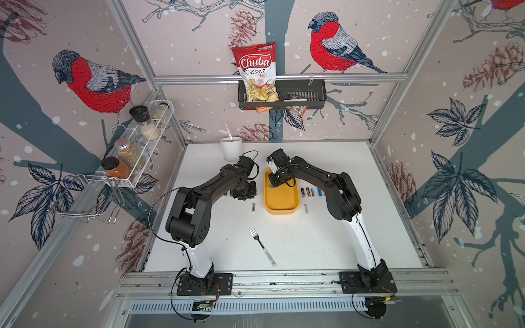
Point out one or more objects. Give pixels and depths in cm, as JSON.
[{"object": "silver metal fork", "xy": [254, 234], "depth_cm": 86.9}, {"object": "small clear spice jar", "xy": [162, 110], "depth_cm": 88.4}, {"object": "clear acrylic spice rack", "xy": [147, 123], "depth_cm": 77.1}, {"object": "white ceramic cup", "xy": [232, 149], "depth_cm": 108.2}]
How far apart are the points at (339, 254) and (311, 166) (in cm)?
41.0
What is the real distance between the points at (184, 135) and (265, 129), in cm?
50.8
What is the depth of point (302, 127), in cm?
122.8
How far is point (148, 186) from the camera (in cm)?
93.7
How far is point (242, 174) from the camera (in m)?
0.703
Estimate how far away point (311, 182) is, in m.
0.702
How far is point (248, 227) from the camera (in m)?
0.883
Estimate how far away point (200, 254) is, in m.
0.579
